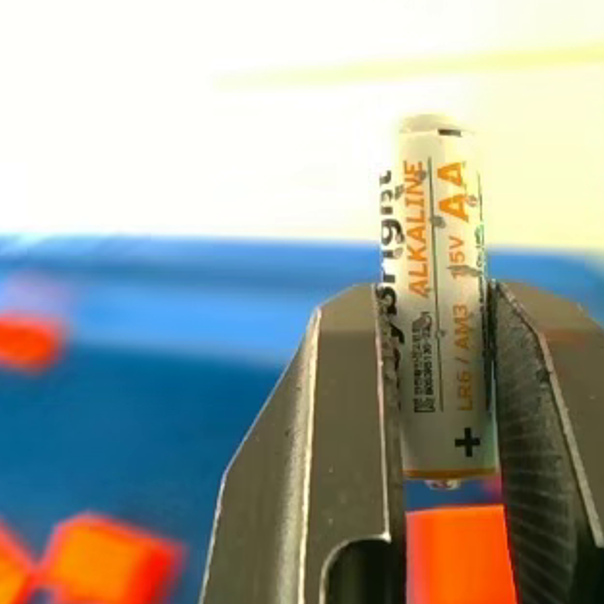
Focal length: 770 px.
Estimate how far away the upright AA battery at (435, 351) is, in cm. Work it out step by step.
True span ≈ 4.5 cm
Opposite edges: (424, 114), (441, 480)
Span in pixels = √((441 - 424)² + (480 - 114)²) = 366 px
Distance from the camera = focal length × true span / span in pixels = 770 × 4.5 / 366 = 9.5 cm
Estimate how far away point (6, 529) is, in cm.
23.4
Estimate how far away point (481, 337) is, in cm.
9.1
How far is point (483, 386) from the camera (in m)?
0.09
